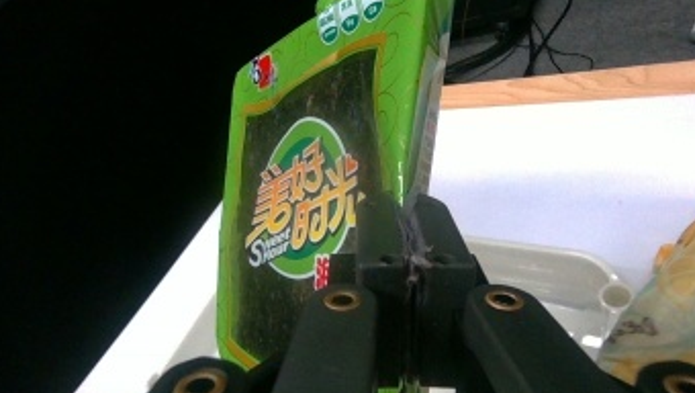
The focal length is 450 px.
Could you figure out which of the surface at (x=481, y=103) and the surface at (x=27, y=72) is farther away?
Between the surface at (x=27, y=72) and the surface at (x=481, y=103), the one that lies farther from the camera is the surface at (x=27, y=72).
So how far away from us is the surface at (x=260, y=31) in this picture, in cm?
Seen from the camera, the surface at (x=260, y=31) lies at a depth of 126.2 centimeters.
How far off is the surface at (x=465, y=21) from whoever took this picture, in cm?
Judging by eye, the surface at (x=465, y=21) is 158.9 centimeters from the camera.
